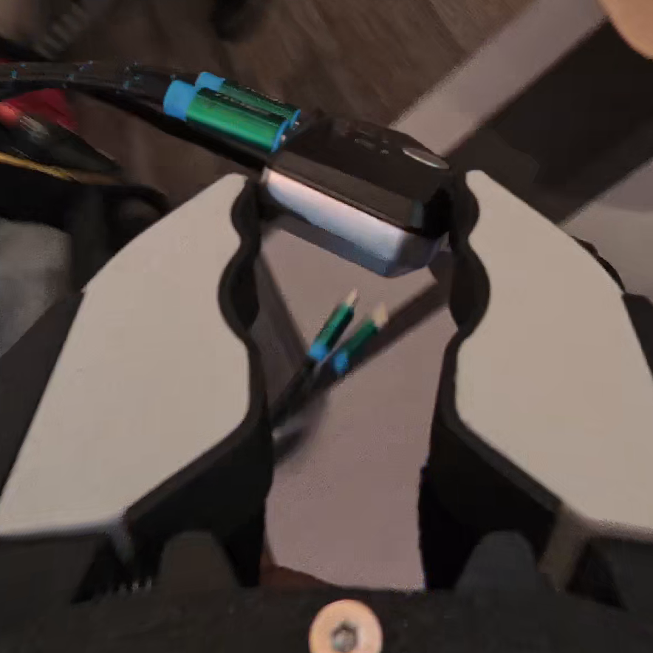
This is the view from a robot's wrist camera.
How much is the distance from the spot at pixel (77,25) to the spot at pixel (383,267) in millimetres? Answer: approx. 2703 mm
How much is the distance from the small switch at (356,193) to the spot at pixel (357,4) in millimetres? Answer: approx. 1571 mm
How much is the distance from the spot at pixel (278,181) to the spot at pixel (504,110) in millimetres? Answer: approx. 427 mm
